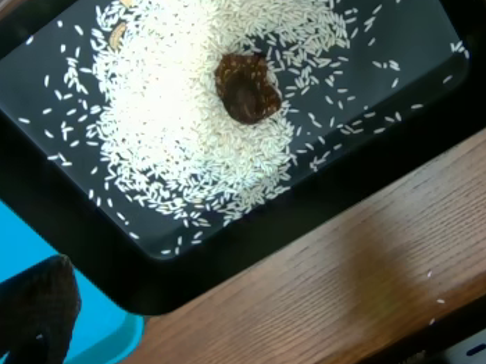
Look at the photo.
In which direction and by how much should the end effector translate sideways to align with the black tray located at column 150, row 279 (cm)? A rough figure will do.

10 centimetres to the left

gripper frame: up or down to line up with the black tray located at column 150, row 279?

down

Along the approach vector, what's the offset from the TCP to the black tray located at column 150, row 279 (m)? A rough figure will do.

0.16 metres

